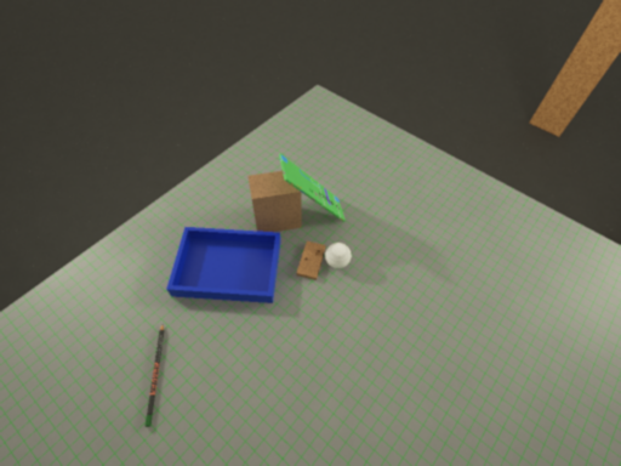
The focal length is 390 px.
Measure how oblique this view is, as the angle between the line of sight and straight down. around 34°
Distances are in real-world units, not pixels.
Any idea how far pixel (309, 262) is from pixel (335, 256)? around 5.1cm
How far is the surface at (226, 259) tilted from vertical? around 90°
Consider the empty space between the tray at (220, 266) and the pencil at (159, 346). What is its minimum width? around 4.8cm
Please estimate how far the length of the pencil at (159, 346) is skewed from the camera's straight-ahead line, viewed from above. around 6°
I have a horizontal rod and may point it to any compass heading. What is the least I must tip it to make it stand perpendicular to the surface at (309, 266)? around 89°
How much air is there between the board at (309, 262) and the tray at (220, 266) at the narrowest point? around 3.4cm
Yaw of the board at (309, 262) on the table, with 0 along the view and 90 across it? around 13°
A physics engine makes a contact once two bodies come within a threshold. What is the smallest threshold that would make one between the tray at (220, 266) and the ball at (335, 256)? around 8.2cm
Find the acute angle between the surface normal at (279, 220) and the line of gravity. around 90°
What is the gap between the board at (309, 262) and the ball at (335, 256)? around 0.8cm
